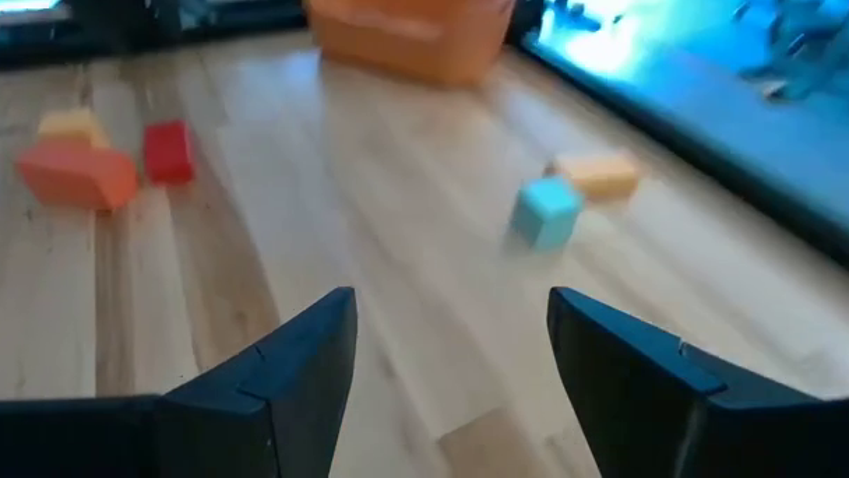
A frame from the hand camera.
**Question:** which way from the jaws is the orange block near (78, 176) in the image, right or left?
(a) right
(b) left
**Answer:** b

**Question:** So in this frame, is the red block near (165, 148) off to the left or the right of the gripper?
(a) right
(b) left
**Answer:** b

